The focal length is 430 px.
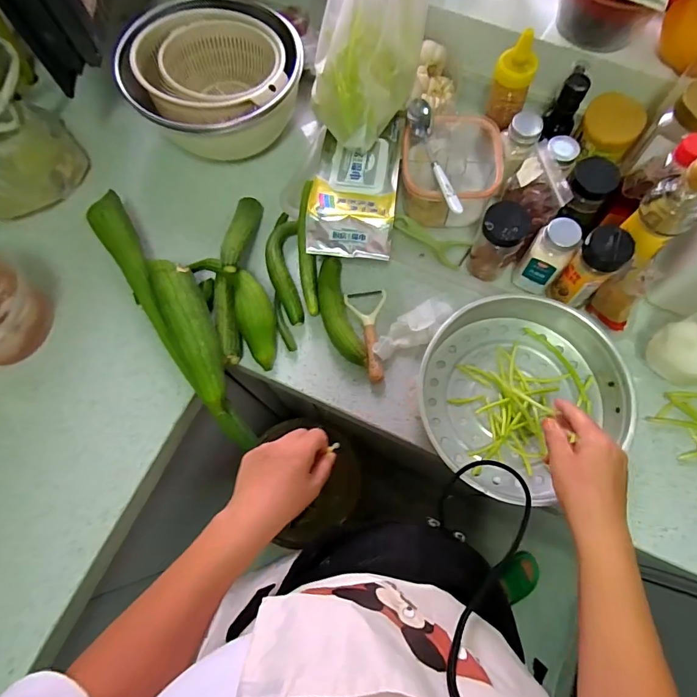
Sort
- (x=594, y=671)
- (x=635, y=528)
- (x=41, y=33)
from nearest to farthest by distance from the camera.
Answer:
(x=594, y=671), (x=635, y=528), (x=41, y=33)

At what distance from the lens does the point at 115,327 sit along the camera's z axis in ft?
2.067

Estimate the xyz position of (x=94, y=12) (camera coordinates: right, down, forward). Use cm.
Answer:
(-33.1, -43.9, 59.9)

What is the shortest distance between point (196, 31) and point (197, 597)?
758mm

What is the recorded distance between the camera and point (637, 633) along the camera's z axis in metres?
0.321

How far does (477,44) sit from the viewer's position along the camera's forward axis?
668 mm

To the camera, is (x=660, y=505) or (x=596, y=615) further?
(x=660, y=505)

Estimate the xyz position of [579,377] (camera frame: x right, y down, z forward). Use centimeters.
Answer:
(31.7, 4.0, 58.0)

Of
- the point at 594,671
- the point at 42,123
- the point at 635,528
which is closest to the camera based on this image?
the point at 594,671

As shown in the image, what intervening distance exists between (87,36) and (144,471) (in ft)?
1.823

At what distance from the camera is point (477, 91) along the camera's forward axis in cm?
70.2

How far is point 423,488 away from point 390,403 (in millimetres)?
621

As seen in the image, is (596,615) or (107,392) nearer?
(596,615)

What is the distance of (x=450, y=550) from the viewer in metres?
0.442

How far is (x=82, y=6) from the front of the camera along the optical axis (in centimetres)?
57.4

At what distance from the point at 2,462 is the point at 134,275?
30.0 cm

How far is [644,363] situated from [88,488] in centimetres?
75.2

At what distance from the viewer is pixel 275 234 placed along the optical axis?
64.3cm

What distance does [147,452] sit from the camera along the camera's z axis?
584mm

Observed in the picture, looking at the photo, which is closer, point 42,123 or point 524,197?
point 524,197

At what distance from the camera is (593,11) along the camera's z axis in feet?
1.983

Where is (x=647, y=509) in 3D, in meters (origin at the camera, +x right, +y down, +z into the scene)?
(0.372, 0.201, 0.518)

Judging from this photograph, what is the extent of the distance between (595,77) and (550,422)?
479 mm
